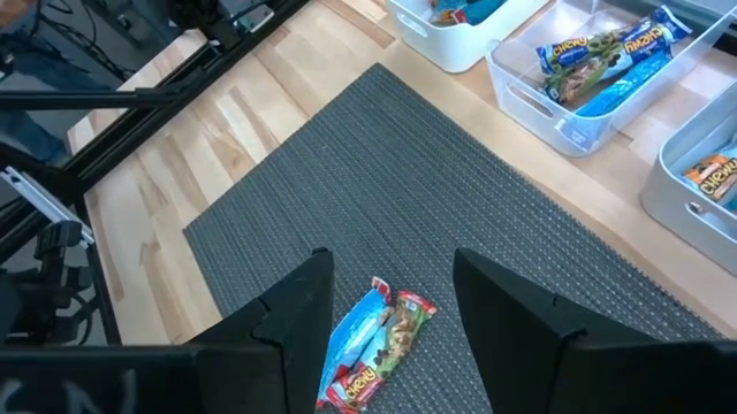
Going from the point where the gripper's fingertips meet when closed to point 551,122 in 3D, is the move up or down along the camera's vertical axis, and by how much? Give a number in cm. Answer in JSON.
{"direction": "up", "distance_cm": 9.7}

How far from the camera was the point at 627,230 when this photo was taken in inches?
13.12

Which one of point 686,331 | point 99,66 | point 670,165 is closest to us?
point 686,331

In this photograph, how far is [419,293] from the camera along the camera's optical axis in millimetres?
373

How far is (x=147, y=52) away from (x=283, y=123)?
7.613 ft

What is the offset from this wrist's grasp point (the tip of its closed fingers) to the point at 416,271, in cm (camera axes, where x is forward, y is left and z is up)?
(27.3, -4.1, -5.1)

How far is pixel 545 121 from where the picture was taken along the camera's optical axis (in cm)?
36.5

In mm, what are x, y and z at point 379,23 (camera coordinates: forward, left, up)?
(549, -19, 266)

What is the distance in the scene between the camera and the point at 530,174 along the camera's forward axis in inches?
15.11

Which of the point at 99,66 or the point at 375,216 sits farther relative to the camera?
the point at 99,66

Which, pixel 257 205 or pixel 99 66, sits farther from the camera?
pixel 99 66

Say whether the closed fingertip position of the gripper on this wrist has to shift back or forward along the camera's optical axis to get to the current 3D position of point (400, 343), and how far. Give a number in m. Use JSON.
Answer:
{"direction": "forward", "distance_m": 0.241}

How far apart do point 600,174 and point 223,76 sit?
56.7 centimetres

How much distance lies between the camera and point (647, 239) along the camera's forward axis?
32.5 cm

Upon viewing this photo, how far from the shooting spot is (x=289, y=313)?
6.7 cm

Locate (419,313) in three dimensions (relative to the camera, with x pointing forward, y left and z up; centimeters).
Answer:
(35.5, -5.1, -10.4)

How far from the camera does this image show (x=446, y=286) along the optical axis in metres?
0.366

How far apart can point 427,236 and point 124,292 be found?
41.9cm

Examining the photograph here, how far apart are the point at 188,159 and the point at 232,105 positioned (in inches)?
4.25

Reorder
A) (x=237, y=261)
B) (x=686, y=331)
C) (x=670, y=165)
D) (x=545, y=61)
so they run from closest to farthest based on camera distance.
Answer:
(x=686, y=331) < (x=670, y=165) < (x=545, y=61) < (x=237, y=261)

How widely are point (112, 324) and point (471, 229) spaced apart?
18.76 inches

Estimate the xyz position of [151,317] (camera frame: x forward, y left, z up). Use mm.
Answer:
(474, 274, -146)

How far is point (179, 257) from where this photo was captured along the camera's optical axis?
0.499 meters

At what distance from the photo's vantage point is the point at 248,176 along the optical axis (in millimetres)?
515

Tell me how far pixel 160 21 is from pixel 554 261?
263.4cm

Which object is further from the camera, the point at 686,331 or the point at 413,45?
the point at 413,45

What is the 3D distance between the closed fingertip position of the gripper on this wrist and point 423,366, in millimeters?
274
